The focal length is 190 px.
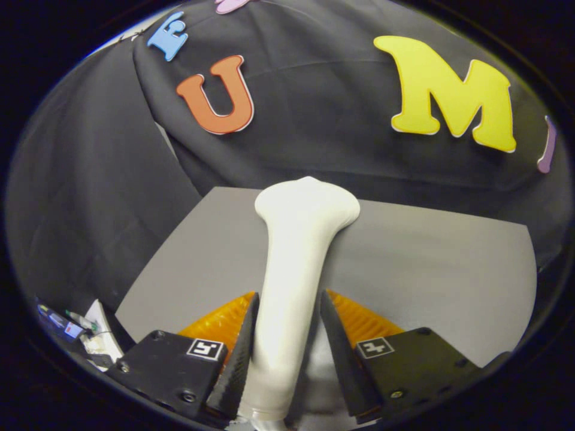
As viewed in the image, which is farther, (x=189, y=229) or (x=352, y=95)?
(x=352, y=95)

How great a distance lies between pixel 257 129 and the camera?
0.503 metres

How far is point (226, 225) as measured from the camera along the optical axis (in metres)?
0.252

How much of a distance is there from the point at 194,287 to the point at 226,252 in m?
0.061

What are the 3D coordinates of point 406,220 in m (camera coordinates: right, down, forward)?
(0.139, 0.006, 0.194)

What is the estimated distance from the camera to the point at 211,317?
3.72 inches

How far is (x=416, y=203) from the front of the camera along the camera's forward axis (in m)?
0.489

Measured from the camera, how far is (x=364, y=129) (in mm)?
393

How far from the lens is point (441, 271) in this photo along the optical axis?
135 mm

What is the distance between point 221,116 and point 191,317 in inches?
23.36

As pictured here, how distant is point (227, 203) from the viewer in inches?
11.55

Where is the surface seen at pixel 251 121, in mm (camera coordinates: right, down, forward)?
(-106, -311, 486)

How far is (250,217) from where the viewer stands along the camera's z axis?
255 millimetres

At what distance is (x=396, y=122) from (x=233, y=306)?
1.585 feet

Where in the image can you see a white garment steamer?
[304, 209]

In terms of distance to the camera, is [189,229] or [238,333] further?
[189,229]

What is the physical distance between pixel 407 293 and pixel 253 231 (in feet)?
0.617

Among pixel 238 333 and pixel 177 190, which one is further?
pixel 177 190
